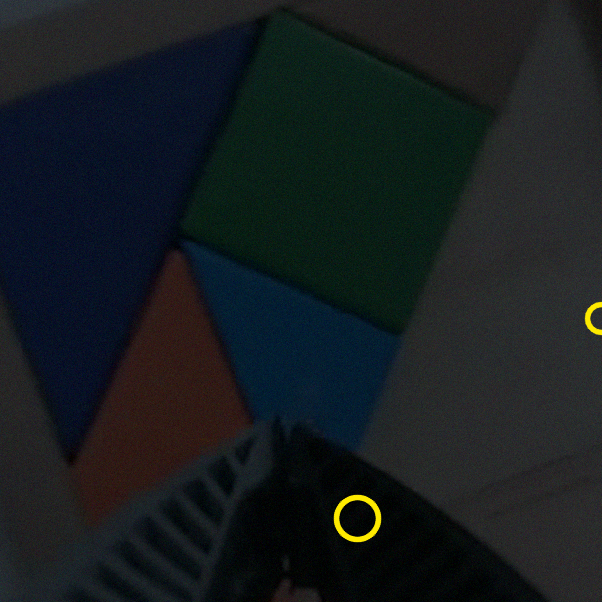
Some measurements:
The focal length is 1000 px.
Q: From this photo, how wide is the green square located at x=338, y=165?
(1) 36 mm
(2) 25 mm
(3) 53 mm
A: 1
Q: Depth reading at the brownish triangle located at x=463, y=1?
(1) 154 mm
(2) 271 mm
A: 1
